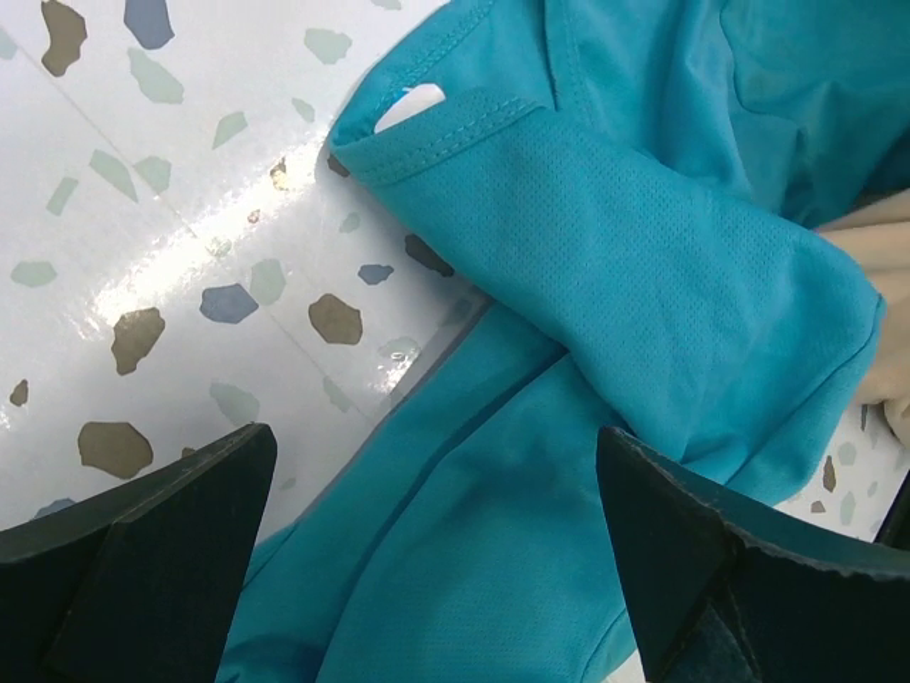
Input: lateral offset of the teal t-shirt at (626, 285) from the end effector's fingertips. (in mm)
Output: The TCP must translate sideways to align with the teal t-shirt at (626, 285), by 56mm right.
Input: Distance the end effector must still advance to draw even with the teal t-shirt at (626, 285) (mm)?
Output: To be level with the teal t-shirt at (626, 285), the gripper must still advance 41mm.
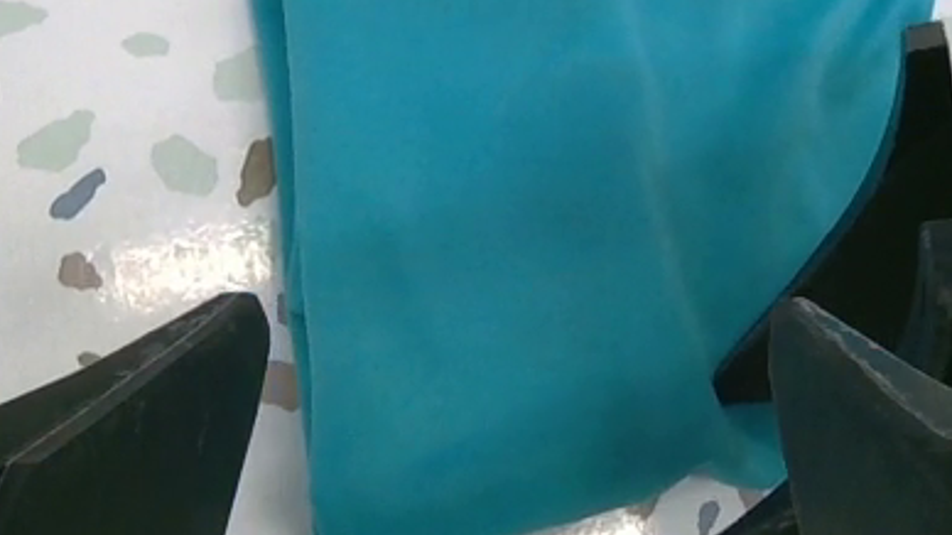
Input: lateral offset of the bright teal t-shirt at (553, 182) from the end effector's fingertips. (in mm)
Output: The TCP must translate sideways to align with the bright teal t-shirt at (553, 182), by 5mm right.
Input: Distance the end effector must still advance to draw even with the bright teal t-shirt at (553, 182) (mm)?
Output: To be level with the bright teal t-shirt at (553, 182), the gripper must still advance 107mm.
